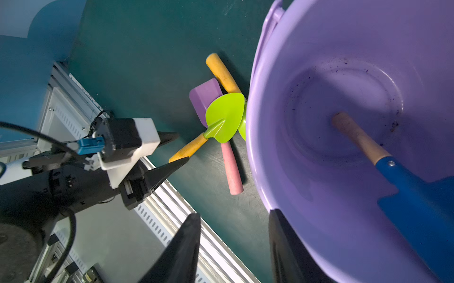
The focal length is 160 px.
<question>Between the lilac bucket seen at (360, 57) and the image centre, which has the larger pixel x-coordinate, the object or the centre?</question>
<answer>The object.</answer>
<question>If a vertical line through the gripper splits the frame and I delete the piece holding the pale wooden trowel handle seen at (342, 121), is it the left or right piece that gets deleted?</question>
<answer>Right.</answer>
